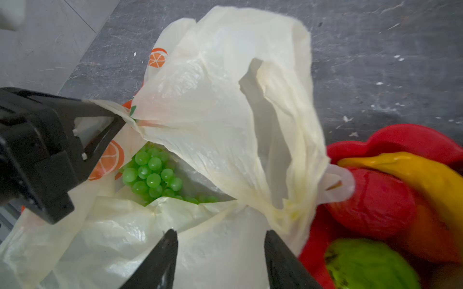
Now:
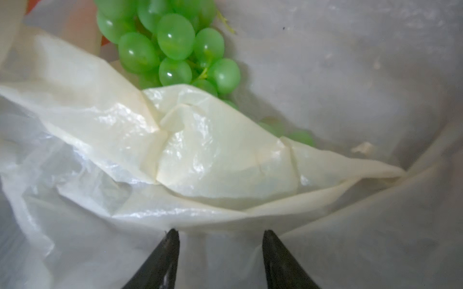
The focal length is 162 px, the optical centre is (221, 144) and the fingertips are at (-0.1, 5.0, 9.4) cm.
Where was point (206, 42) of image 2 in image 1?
[165, 174]
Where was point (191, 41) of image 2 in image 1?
[159, 179]
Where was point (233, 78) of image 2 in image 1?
[179, 185]
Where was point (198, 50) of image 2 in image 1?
[163, 178]
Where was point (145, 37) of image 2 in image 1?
[142, 181]
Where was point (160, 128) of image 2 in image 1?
[154, 212]
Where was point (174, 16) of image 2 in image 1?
[152, 174]
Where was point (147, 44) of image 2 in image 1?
[143, 184]
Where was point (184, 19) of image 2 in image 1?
[156, 174]
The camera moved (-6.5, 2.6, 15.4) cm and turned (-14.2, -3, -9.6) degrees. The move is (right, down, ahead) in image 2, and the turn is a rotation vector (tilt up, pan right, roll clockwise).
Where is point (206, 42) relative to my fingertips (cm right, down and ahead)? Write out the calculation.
Same point in image 1: (165, 174)
Lens distortion: small, but non-square pixels can throw off triangulation
Depth by eye ≈ 9.4 cm
Right of the camera ≈ -0.9 cm
Down from the camera ≈ -5.5 cm
From the fingertips = (right, down, depth) - fingertips = (-0.9, -5.5, 9.4) - (-0.1, 5.0, 9.4) = (-0.8, -10.5, 0.0) cm
Between the fingers? no
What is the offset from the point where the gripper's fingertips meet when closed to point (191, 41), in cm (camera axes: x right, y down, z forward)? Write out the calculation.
Same point in image 1: (159, 179)
Lens distortion: small, but non-square pixels can throw off triangulation
Depth by eye ≈ 8.6 cm
Right of the camera ≈ -1.6 cm
Down from the camera ≈ -5.2 cm
From the fingertips = (right, down, depth) - fingertips = (-1.6, -5.2, 8.6) - (-0.1, 5.0, 9.4) = (-1.5, -10.2, -0.8) cm
Between the fingers? no
